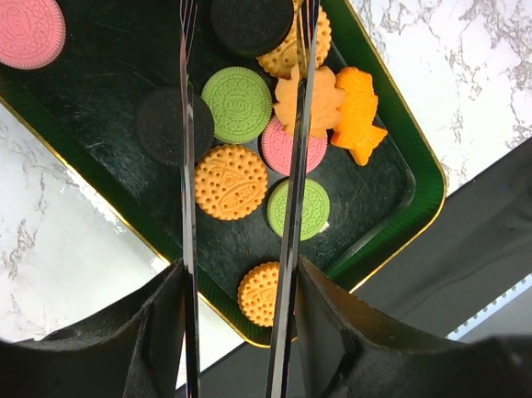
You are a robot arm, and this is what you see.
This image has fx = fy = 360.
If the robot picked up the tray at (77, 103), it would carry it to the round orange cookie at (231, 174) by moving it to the right in the frame.
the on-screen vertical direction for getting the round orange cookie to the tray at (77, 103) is up
